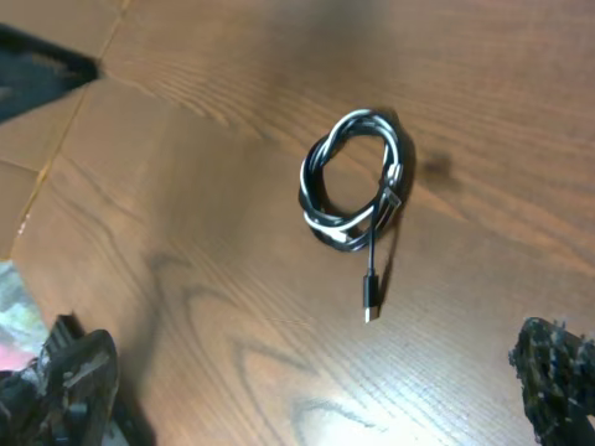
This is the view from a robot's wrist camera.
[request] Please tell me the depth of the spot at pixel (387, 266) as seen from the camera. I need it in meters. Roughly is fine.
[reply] 0.36 meters
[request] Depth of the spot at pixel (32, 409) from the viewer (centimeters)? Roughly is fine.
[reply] 7 centimeters
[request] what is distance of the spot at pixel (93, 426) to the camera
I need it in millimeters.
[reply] 85 millimeters
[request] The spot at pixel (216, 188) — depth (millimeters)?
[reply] 527 millimeters
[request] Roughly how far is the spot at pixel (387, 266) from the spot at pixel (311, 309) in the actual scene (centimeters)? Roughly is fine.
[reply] 9 centimeters
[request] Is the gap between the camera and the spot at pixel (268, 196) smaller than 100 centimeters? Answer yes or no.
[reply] yes
